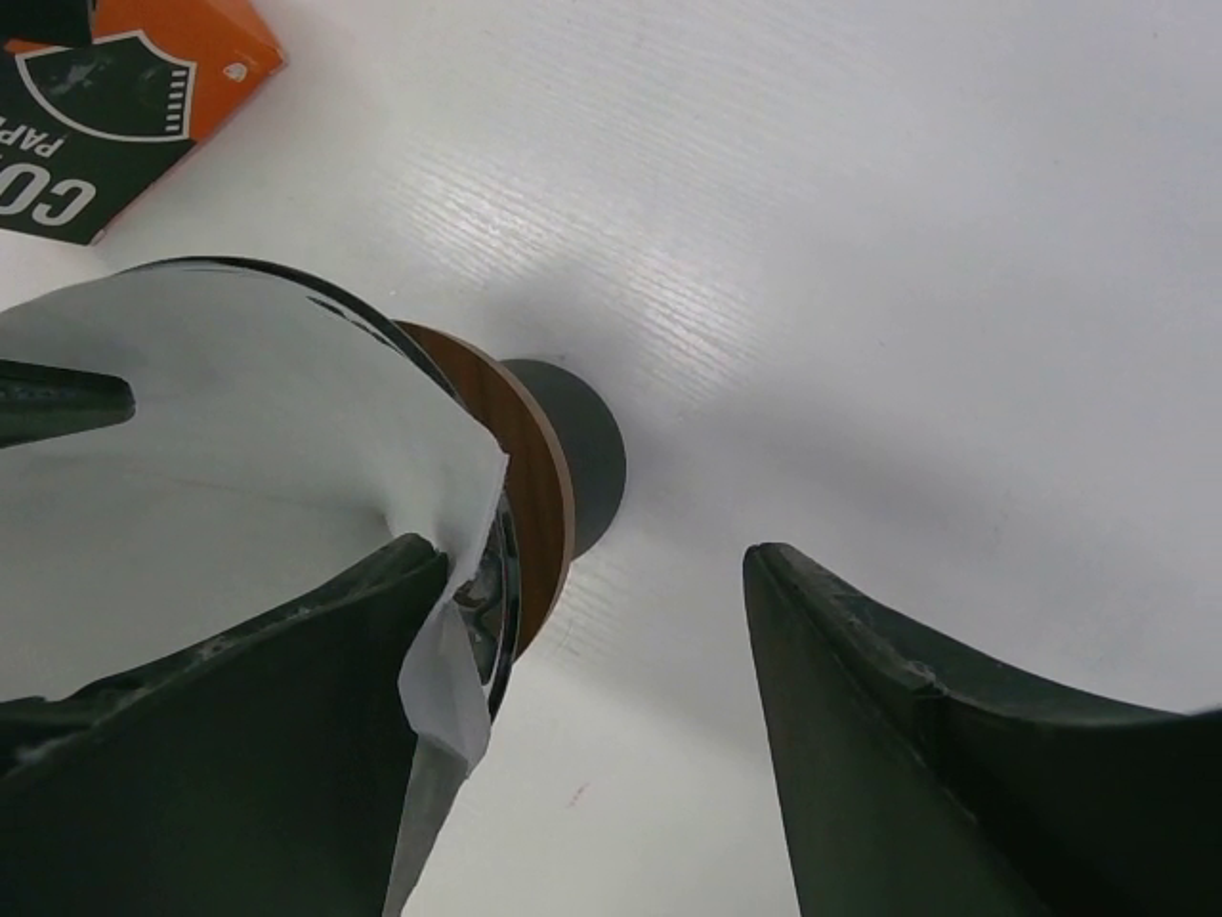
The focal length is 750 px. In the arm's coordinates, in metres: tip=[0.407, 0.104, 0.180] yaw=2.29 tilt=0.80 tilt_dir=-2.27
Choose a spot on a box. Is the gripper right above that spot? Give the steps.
Box: at (100, 119)
Where the gripper would land: (662, 463)
Offset right in the picture ≈ -0.220 m
Offset up in the picture ≈ 0.136 m
Picture right, in the arm's axes = (cos(yaw), sin(yaw)) = (cos(2.29), sin(2.29)) = (-0.659, 0.752)
Picture up, in the arm's axes = (-sin(yaw), cos(yaw)) = (-0.752, -0.659)
Move = offset right * picture right + offset up * picture up = -0.220 * (-0.659, 0.752) + 0.136 * (-0.752, -0.659) = (0.043, -0.255) m
New position = tip + move = (0.407, 0.104) + (0.043, -0.255) = (0.450, -0.151) m
Length of the move = sqrt(0.043^2 + (-0.255)^2) = 0.259 m
Lined up (within 0.02 m)? 0.259 >= 0.02, so no
